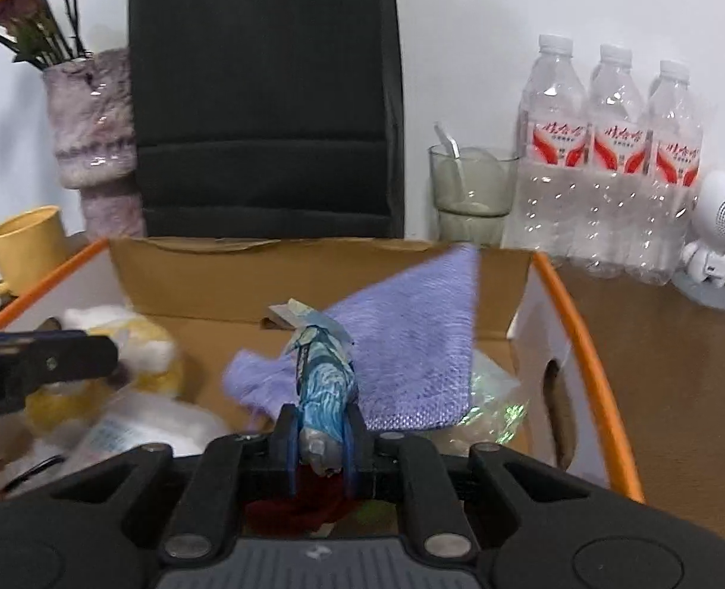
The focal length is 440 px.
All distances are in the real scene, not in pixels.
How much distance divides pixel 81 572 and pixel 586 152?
42.8 centimetres

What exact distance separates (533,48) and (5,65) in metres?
0.781

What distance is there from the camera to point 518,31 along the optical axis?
0.359 meters

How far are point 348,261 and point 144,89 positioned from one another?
0.892 ft

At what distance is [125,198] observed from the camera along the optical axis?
44.3 cm

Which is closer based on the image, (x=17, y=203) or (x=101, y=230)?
(x=101, y=230)

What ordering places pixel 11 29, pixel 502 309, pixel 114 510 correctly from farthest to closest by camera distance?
pixel 11 29, pixel 502 309, pixel 114 510

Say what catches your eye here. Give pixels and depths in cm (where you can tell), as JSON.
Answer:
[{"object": "white-and-yellow plush toy", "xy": [140, 347], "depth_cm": 21.1}, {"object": "lilac knitted cloth", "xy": [413, 351]}, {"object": "blue-and-white crinkly plastic wrapper", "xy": [323, 388], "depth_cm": 13.6}, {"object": "shiny clear plastic bag", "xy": [490, 400]}]

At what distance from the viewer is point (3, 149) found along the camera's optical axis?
1.840 ft

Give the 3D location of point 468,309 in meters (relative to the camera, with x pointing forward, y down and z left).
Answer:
(0.180, 0.006, -0.044)

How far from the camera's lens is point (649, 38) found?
0.319m

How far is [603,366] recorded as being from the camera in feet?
0.924

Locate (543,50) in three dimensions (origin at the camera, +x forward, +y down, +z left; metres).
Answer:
(0.338, -0.223, -0.171)

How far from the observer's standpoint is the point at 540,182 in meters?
0.379

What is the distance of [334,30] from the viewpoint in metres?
0.296

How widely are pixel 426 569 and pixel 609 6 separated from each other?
0.481 meters

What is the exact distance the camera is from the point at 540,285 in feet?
0.833

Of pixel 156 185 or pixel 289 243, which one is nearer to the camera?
pixel 289 243
